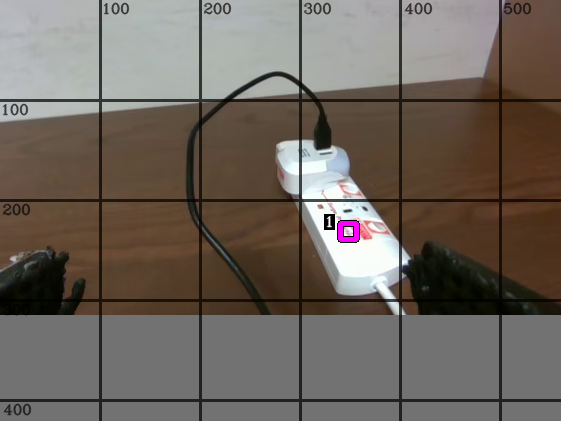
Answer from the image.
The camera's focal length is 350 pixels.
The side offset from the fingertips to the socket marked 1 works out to 10.0 cm right.
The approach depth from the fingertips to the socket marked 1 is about 17.7 cm.
